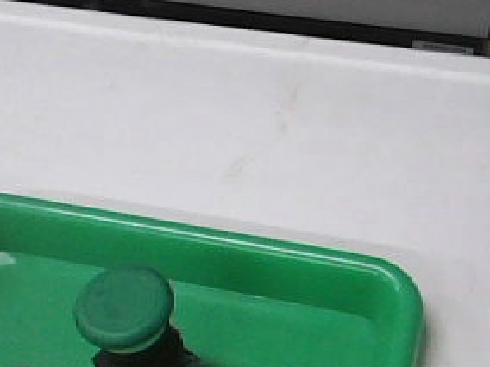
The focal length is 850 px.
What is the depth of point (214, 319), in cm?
42.1
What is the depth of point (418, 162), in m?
0.49
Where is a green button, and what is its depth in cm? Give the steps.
Position in the image: (123, 309)
Opposite edges: (75, 310), (171, 310)
Apparent size = 171 - 75 = 96 px
Real size ~ 3.8 cm
Depth = focal length * real size / apparent size = 850 * 3.8 / 96 = 33.6 cm
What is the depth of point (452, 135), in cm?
50.0
